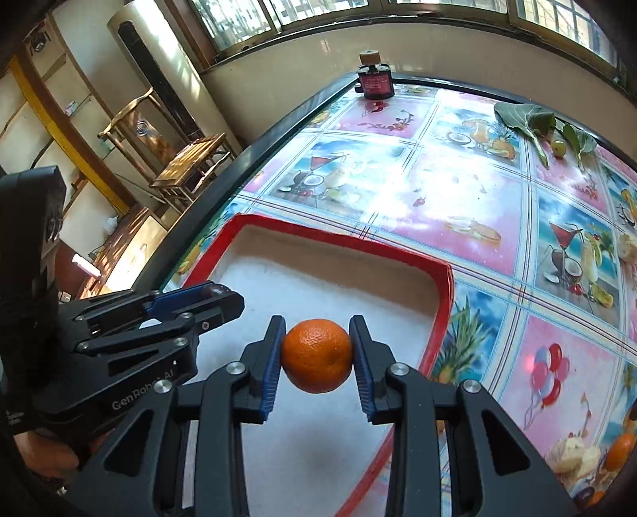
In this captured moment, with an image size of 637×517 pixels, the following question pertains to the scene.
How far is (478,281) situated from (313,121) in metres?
0.336

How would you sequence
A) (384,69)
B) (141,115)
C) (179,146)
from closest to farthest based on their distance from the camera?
(384,69) < (141,115) < (179,146)

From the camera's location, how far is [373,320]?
16.3 centimetres

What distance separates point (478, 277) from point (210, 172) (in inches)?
51.97

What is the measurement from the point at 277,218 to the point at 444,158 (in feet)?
0.646

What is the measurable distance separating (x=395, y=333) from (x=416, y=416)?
10.4cm

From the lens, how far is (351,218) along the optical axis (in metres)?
0.220

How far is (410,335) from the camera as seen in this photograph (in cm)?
14.9

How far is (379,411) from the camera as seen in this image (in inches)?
2.38

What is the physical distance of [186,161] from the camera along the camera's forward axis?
3.748 ft

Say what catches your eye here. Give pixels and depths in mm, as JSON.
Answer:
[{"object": "pink-and-blue fruit-and-cocktail print cloth", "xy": [478, 191], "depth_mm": 192}, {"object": "cork stopper", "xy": [370, 58], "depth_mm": 281}, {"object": "round orange citrus fruit", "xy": [317, 355], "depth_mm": 94}]

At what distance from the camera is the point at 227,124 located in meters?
1.672

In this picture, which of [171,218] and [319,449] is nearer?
[319,449]

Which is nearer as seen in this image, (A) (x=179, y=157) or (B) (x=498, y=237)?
(B) (x=498, y=237)

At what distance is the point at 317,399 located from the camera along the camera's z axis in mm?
145

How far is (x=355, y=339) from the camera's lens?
0.098 meters

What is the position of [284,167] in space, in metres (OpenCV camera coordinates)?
(-0.040, -0.122, 0.299)

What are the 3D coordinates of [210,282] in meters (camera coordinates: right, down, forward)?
(-0.078, 0.015, 0.169)
